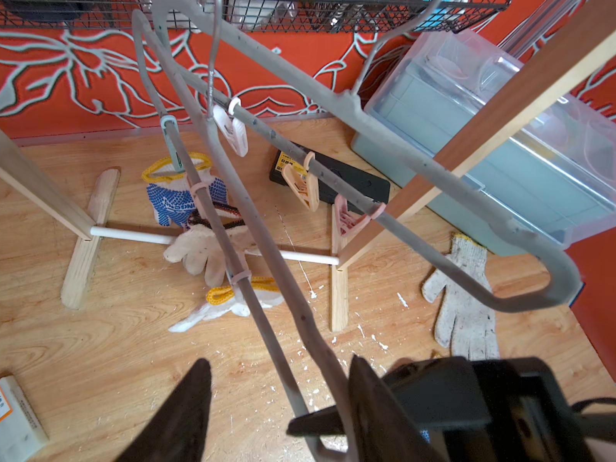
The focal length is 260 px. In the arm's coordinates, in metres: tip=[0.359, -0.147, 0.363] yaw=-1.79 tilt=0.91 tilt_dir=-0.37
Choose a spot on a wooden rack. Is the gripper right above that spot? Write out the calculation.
Wooden rack: at (3, 147)
Going straight down, the gripper lands at: (236, 355)
Error right in the image ≈ -0.224 m
Error up in the image ≈ 0.161 m
Image right, in the arm's axes = (cos(yaw), sin(yaw)) = (cos(-1.79), sin(-1.79)) = (-0.217, -0.976)
Image up, in the arm's axes = (-sin(yaw), cos(yaw)) = (0.976, -0.217)
Move = error right × image right + error up × image up = -0.224 × (-0.217, -0.976) + 0.161 × (0.976, -0.217) = (0.206, 0.184) m
Goal = tip + move = (0.359, -0.147) + (0.206, 0.184) = (0.565, 0.037) m
Distance to move = √(0.206² + 0.184²) = 0.276 m
Lined up (within 0.02 m)? 0.276 ≥ 0.02, so no
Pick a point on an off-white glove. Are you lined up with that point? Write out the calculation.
Off-white glove: at (202, 249)
Going straight down, the gripper lands at: (236, 355)
Error right in the image ≈ -0.066 m
Error up in the image ≈ 0.153 m
Image right, in the arm's axes = (cos(yaw), sin(yaw)) = (cos(-1.79), sin(-1.79)) = (-0.217, -0.976)
Image up, in the arm's axes = (-sin(yaw), cos(yaw)) = (0.976, -0.217)
Move = error right × image right + error up × image up = -0.066 × (-0.217, -0.976) + 0.153 × (0.976, -0.217) = (0.164, 0.031) m
Goal = tip + move = (0.359, -0.147) + (0.164, 0.031) = (0.523, -0.116) m
Distance to move = √(0.164² + 0.031²) = 0.167 m
Lined up (within 0.02 m)? 0.167 ≥ 0.02, so no
